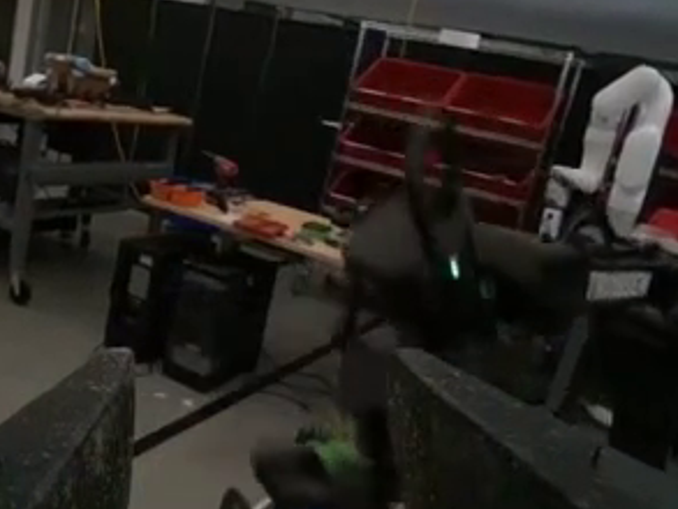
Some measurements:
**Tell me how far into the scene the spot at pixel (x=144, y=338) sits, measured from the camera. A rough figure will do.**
The camera is separated from the spot at pixel (x=144, y=338) by 3.3 m.

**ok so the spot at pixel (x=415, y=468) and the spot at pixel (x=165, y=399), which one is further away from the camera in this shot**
Between the spot at pixel (x=415, y=468) and the spot at pixel (x=165, y=399), the object deeper in the scene is the spot at pixel (x=165, y=399).

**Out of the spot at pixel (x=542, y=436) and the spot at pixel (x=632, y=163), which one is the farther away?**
Between the spot at pixel (x=632, y=163) and the spot at pixel (x=542, y=436), the one that lies farther from the camera is the spot at pixel (x=632, y=163).

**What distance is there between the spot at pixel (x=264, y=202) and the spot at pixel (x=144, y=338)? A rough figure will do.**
The segment joining the spot at pixel (x=264, y=202) and the spot at pixel (x=144, y=338) has a length of 0.9 m.

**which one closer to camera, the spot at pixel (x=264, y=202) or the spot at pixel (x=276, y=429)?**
For the spot at pixel (x=264, y=202) versus the spot at pixel (x=276, y=429), closer to the camera is the spot at pixel (x=276, y=429).

